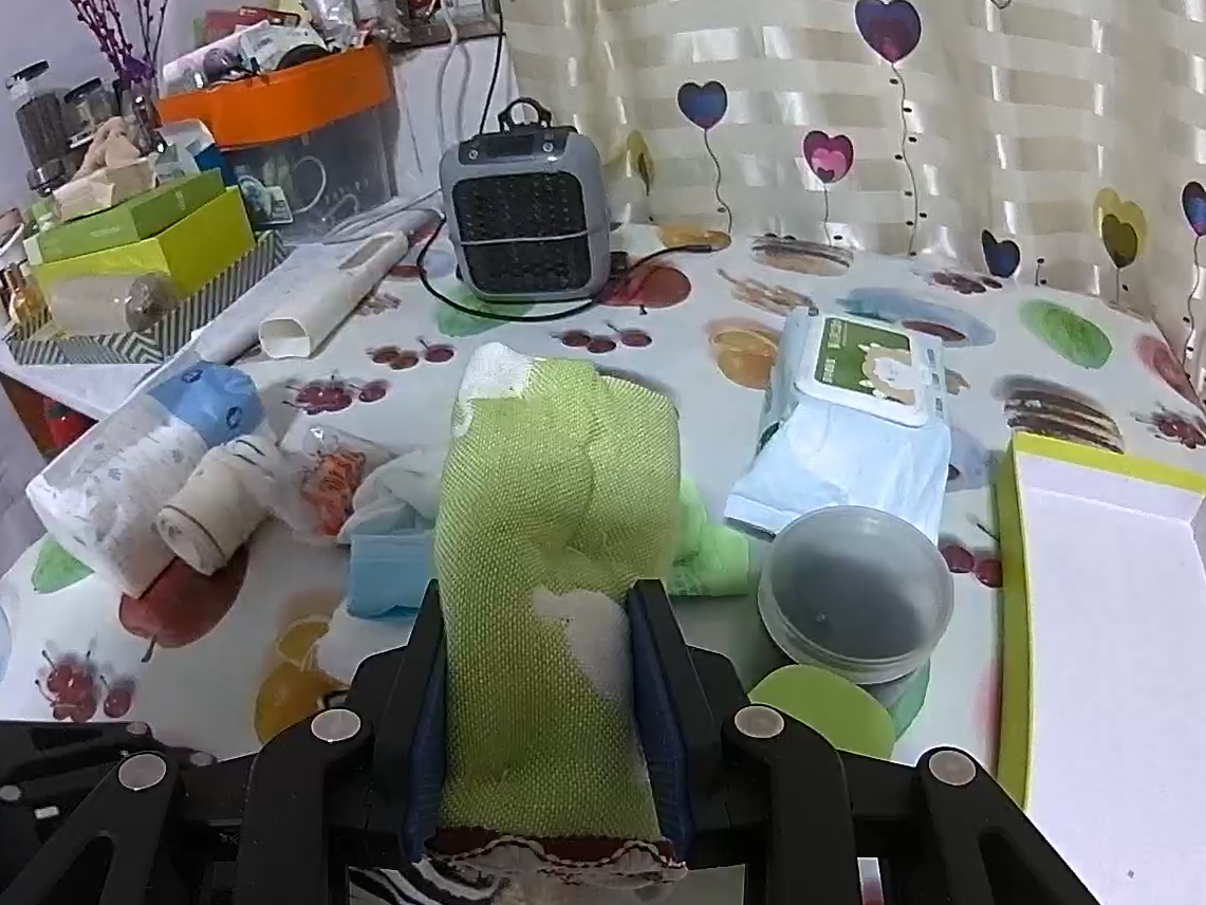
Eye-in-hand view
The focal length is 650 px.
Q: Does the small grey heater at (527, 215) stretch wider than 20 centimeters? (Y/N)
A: N
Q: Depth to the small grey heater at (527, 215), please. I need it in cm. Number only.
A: 44.3
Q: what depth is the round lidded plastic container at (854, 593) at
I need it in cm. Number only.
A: 19.4
